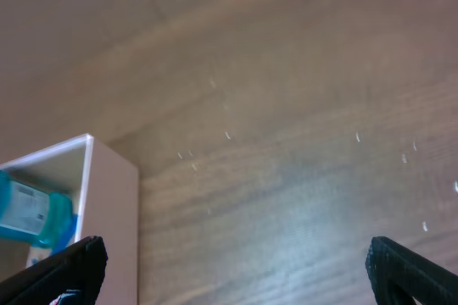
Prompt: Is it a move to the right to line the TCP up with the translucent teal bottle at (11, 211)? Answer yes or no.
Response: No.

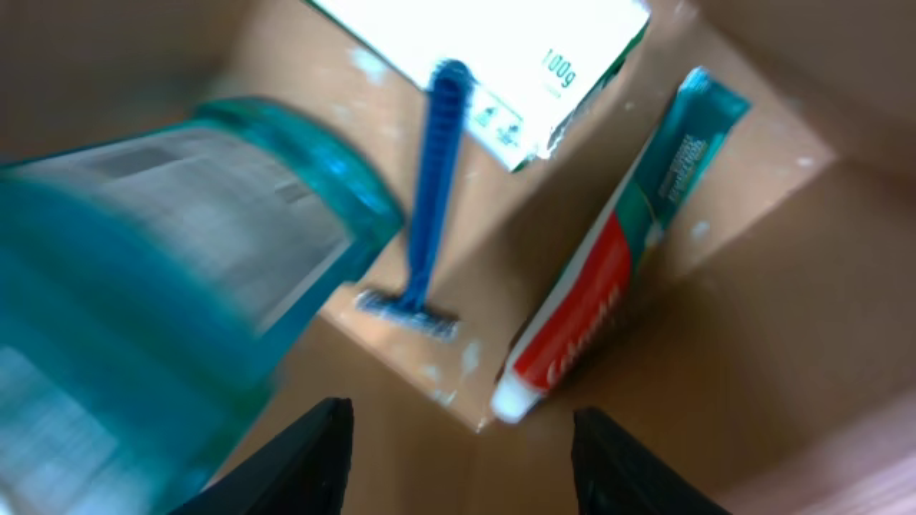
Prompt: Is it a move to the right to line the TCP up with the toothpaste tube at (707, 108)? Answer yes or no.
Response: Yes.

